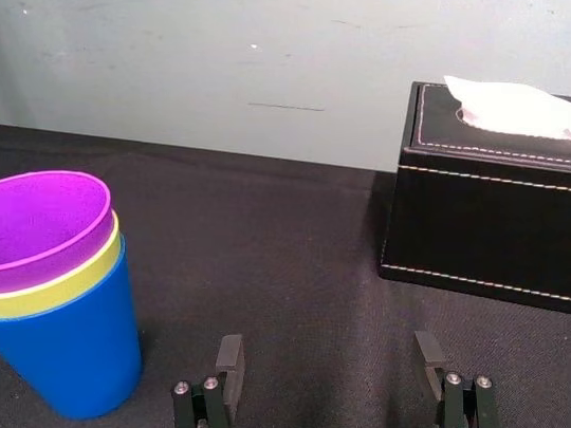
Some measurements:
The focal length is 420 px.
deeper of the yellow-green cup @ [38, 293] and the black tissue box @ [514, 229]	the black tissue box
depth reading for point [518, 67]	53.8 cm
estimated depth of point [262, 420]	19.8 cm
